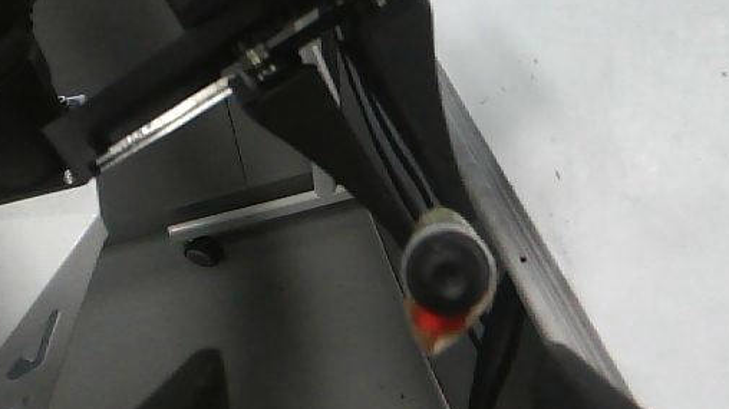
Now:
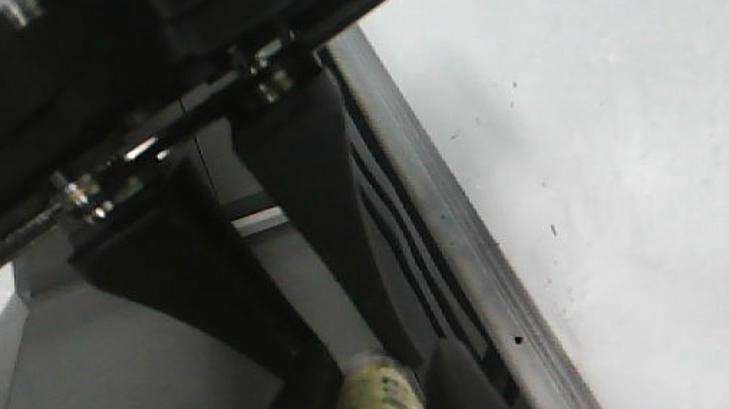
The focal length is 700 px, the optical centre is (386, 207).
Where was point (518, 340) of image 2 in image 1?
[523, 260]
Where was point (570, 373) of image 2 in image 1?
[562, 283]
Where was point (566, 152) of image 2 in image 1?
[571, 115]
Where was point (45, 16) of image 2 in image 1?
moved
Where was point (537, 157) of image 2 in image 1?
[548, 118]
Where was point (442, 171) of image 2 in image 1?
[471, 129]
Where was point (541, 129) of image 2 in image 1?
[553, 97]
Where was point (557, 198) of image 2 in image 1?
[562, 150]
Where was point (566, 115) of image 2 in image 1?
[573, 86]
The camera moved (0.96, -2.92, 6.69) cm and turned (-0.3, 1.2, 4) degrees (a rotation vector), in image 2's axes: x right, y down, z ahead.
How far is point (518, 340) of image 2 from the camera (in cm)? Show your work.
Match in image 1: (523, 260)
Lens distortion: small
Without the rotation = (523, 260) rotated by (0.3, -1.2, -4) degrees = (511, 247)
Shift in y = 247 - 340 = -93 px
Pixels from centre = 247 - 207 = 40 px
Depth = (focal length * move down - pixels from centre * move ahead) / shift = (700 * (-2.92) - 40 * 6.69) / (-93) = (-2044 - 267.6) / (-93) = -2311.6 / (-93) = 24.9 cm
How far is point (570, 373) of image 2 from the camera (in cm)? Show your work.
Match in image 1: (562, 283)
Lens distortion: small
Without the rotation = (562, 283) rotated by (0.3, -1.2, -4) degrees = (551, 267)
Shift in y = 267 - 373 = -106 px
Pixels from centre = 267 - 207 = 60 px
Depth = (focal length * move down - pixels from centre * move ahead) / shift = (700 * (-2.92) - 60 * 6.69) / (-106) = (-2044 - 401.4) / (-106) = -2445.4 / (-106) = 23.1 cm
